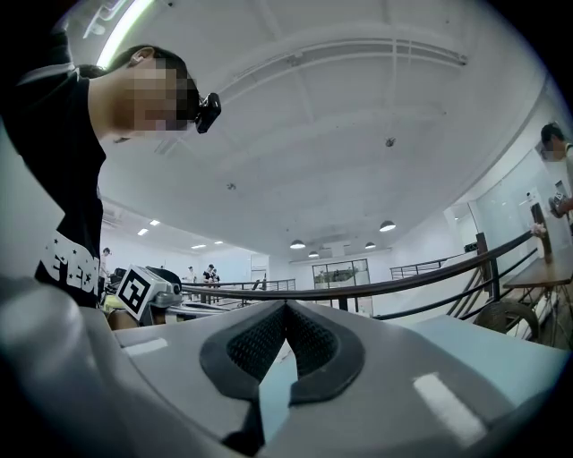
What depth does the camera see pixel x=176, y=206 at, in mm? 2560 mm.
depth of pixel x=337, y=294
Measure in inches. 32.5 in.
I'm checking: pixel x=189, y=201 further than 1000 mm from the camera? Yes.
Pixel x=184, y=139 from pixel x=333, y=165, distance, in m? 3.355 m.
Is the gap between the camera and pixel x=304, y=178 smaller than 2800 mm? No.
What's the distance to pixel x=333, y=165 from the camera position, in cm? 312.1 cm.
